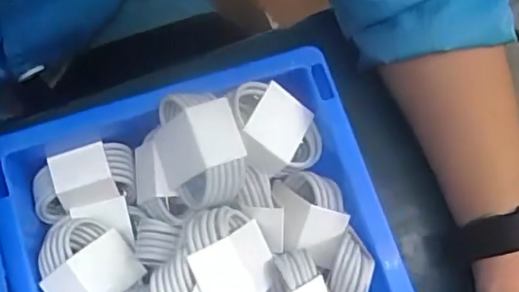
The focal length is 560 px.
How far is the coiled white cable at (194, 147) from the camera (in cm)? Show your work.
Endpoints: (186, 106), (218, 205)
True size ≈ 5.9 cm
Apparent size = √((218 - 186)² + (205 - 106)²) = 104 px
Depth = focal length · true size / apparent size = 560 · 5.9 / 104 = 31.8 cm
